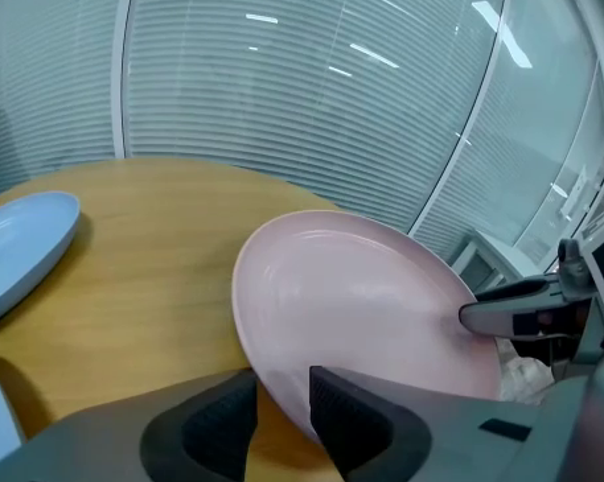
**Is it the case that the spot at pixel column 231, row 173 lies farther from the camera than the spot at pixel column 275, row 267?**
yep

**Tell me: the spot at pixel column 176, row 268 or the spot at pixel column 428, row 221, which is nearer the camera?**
spot at pixel column 176, row 268

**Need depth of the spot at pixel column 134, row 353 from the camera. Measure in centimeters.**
9.5

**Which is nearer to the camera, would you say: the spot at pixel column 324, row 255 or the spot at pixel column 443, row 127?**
spot at pixel column 324, row 255

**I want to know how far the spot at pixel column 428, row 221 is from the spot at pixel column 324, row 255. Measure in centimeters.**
93.6

